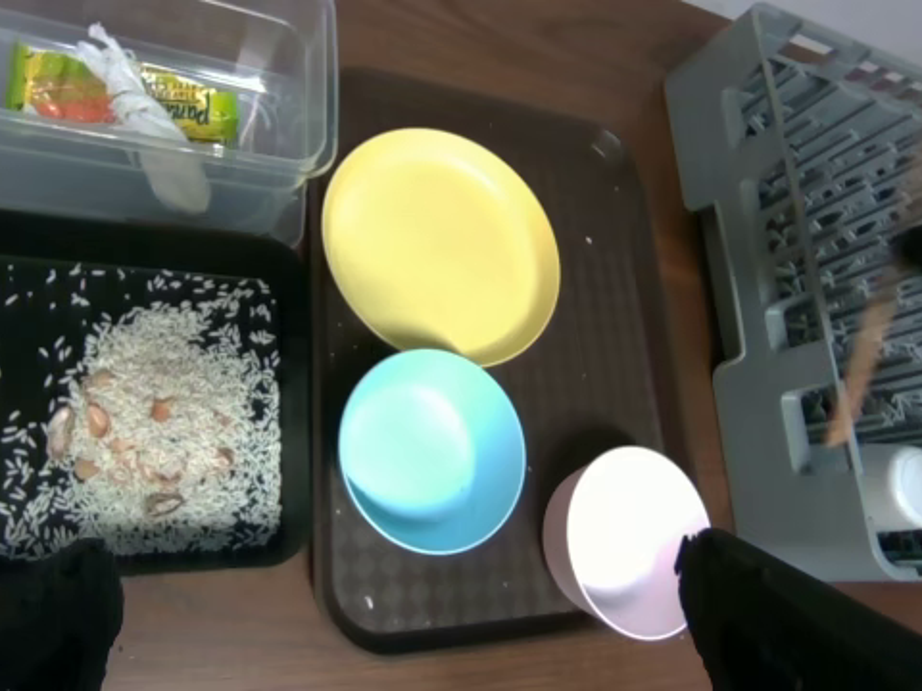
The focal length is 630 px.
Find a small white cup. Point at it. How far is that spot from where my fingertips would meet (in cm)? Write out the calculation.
Where the fingertips would meet: at (388, 566), depth ≈ 9.5 cm
Small white cup: at (903, 488), depth ≈ 42.8 cm
Ahead = object depth - fingertip depth = 42.8 - 9.5 = 33.3 cm
Right of the fingertips ≈ 35.4 cm
Down from the fingertips ≈ 6.5 cm
Straight-line distance = √(ahead² + right² + down²) = √(33.3² + 35.4² + 6.5²) = 49.0 cm
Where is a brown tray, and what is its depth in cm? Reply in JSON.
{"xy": [410, 601], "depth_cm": 37.8}
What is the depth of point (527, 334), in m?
0.45
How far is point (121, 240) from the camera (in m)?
0.35
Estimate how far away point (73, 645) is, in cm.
8.3
